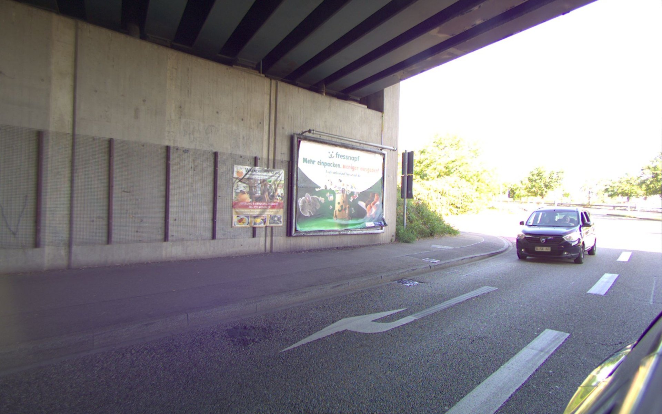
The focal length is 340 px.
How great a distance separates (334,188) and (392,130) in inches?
138

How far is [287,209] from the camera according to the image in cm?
940

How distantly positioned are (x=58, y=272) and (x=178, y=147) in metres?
3.16

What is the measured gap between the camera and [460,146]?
62343mm

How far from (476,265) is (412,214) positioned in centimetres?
620

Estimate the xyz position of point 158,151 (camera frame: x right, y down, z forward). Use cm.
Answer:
(-357, -106, 728)

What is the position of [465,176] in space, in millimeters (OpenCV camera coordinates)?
(22474, -4122, 55448)

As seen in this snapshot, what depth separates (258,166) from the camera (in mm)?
8775

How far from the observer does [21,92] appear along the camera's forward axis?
587cm

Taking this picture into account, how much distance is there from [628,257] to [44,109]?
15347 millimetres

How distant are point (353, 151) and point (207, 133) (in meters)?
4.66

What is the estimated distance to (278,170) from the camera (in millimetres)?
9190

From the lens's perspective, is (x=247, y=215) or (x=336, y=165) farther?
(x=336, y=165)

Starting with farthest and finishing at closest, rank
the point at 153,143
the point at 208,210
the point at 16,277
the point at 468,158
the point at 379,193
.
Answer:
the point at 468,158
the point at 379,193
the point at 208,210
the point at 153,143
the point at 16,277

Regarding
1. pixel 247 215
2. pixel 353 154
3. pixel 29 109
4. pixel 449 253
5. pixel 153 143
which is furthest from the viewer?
pixel 353 154

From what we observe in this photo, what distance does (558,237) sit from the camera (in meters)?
9.92

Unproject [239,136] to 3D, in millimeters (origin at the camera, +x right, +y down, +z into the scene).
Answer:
(-2154, -1587, 8483)

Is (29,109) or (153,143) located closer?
(29,109)

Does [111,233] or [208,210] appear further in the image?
[208,210]

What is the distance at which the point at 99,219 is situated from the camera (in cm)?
662

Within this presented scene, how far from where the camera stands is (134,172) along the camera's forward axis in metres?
6.98

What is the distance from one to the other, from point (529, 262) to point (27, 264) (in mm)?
11785

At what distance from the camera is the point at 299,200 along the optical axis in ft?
31.2
